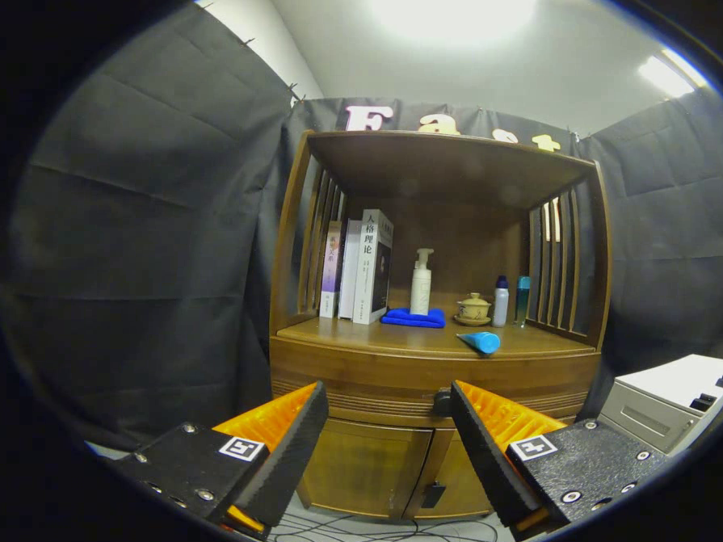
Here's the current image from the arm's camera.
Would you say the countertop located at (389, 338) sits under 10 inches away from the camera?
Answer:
nope
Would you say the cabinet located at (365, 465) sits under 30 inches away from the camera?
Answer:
yep
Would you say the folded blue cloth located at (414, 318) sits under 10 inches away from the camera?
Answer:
nope
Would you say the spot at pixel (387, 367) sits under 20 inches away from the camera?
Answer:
yep
